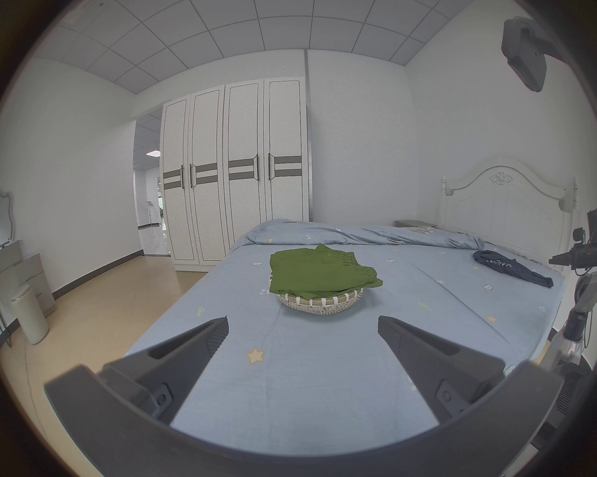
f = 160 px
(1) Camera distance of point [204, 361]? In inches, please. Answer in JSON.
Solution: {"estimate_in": 2.6}
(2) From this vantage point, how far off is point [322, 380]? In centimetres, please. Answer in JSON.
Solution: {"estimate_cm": 21.1}
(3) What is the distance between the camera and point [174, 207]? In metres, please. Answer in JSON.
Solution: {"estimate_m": 1.444}
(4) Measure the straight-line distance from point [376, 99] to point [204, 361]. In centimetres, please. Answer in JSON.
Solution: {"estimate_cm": 272.4}
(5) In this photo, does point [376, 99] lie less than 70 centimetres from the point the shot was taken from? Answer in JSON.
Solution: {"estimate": false}
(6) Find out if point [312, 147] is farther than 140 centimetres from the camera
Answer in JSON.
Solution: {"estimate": true}
